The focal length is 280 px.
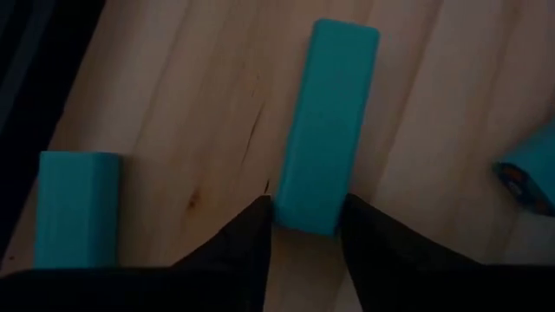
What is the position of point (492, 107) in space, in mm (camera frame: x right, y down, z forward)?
(85, -20, 110)

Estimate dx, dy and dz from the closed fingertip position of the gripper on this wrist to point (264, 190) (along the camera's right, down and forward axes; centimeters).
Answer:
(-1.6, -0.7, 0.2)

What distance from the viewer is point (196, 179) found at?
112 millimetres

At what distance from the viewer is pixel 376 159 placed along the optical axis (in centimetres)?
11.0

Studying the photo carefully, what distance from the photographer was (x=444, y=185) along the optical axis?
10.9 cm

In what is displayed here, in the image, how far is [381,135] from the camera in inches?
4.36

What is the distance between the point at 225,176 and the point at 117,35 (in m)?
0.07

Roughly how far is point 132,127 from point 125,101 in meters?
0.01

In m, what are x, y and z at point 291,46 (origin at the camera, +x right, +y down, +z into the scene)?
(0.005, -0.045, 0.113)

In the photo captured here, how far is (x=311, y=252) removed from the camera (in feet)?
0.36

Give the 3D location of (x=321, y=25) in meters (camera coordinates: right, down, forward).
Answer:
(0.015, -0.046, 0.097)

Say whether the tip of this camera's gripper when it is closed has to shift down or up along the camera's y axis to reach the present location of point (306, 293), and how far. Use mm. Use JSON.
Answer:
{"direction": "down", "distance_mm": 34}

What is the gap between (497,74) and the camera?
11.1 centimetres

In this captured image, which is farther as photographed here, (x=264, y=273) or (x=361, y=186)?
(x=361, y=186)

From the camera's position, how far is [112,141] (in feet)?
0.37

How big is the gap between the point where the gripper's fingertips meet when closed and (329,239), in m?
0.02

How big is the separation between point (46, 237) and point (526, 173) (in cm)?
16.9

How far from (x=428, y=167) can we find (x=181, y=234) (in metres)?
0.10

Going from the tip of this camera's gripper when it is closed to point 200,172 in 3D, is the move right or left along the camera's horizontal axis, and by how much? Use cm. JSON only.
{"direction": "left", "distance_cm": 4.1}

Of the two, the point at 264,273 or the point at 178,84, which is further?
the point at 178,84

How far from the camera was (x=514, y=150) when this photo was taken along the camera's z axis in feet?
0.35

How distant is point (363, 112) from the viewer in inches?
3.84

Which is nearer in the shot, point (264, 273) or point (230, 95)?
point (264, 273)

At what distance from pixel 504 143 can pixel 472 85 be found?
0.085 ft

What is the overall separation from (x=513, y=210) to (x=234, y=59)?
0.12m
